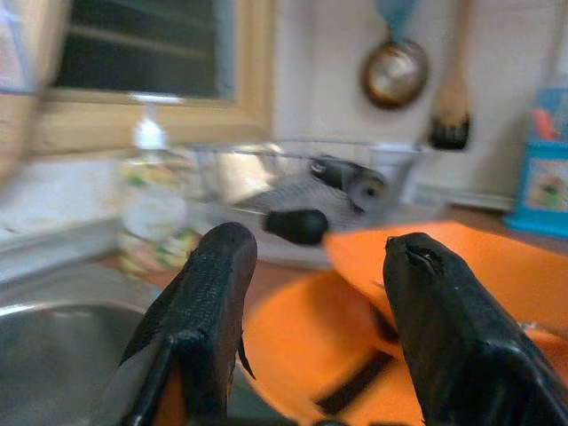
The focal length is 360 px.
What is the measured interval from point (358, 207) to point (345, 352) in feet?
1.057

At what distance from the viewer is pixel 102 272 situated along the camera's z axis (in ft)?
1.245

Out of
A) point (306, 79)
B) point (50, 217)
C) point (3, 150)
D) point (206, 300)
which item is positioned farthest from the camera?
point (306, 79)

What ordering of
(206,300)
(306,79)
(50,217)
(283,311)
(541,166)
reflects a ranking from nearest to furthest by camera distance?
(206,300), (283,311), (50,217), (541,166), (306,79)

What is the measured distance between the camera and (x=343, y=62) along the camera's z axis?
82.5 centimetres

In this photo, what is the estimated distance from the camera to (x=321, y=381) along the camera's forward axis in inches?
8.60

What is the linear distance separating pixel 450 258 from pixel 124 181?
1.145ft

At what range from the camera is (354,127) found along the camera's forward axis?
33.36 inches

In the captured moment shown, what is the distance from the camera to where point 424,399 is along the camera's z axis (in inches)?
2.93

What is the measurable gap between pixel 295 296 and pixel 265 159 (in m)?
0.273

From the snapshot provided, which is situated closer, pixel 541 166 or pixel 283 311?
pixel 283 311

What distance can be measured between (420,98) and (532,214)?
12.78 inches

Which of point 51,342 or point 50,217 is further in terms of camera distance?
point 50,217

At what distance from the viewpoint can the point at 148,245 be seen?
382mm

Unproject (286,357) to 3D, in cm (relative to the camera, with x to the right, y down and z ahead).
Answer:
(0.0, 9.4, 23.4)

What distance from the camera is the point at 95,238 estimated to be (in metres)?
0.431

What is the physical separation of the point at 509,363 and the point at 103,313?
13.39 inches

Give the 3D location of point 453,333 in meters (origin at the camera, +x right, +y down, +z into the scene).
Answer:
(0.031, 0.022, 0.065)

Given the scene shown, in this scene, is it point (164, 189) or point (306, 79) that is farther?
point (306, 79)

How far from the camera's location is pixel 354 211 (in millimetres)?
541

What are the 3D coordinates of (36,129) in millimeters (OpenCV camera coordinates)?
(-275, -94, 395)

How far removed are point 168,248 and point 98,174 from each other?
154mm

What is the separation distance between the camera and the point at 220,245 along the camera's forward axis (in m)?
0.084
